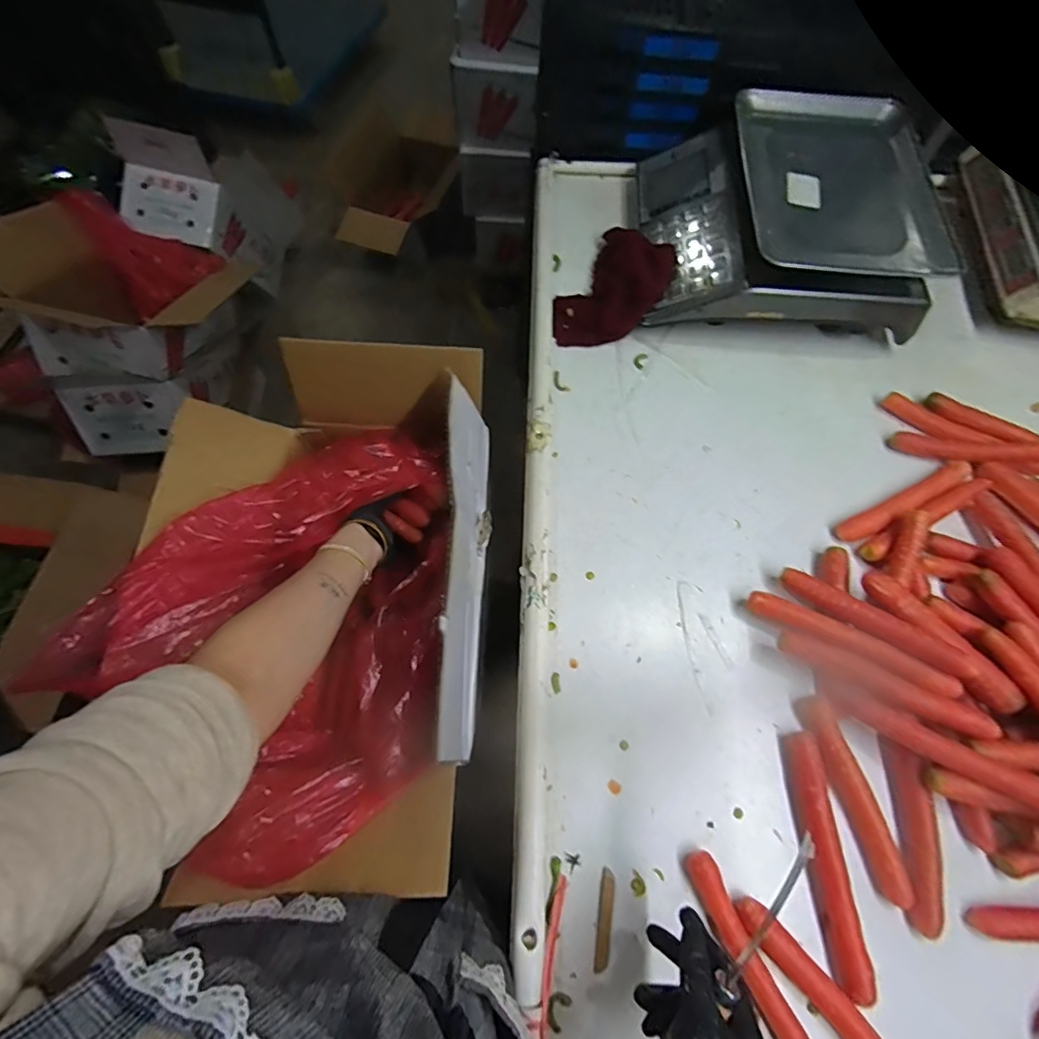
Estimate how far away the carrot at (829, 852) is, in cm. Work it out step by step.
Opposite edges: (794, 731), (861, 1006)
Physical span: about 25.1 cm
Span in pixels = sqrt((861 - 794)^2 + (1006 - 731)^2) = 283 px
Focal length: about 510 px
Depth = focal length * physical span / span in pixels = 510 * 25.1 / 283 = 45.2 cm
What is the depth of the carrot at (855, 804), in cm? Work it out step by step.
Opposite edges: (809, 696), (906, 911)
Physical span: about 21.6 cm
Span in pixels = sqrt((906 - 809)^2 + (911 - 696)^2) = 236 px
Depth = focal length * physical span / span in pixels = 510 * 21.6 / 236 = 46.7 cm
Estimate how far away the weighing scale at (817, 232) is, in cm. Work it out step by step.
Opposite edges: (637, 224), (947, 226)
Physical span: about 42.0 cm
Span in pixels = sqrt((947 - 637)^2 + (226 - 224)^2) = 310 px
Depth = focal length * physical span / span in pixels = 510 * 42.0 / 310 = 69.1 cm
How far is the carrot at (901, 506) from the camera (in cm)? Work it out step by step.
Opposite edges: (836, 539), (969, 464)
Physical span: about 17.8 cm
Span in pixels = sqrt((969 - 836)^2 + (539 - 464)^2) = 153 px
Depth = focal length * physical span / span in pixels = 510 * 17.8 / 153 = 59.3 cm
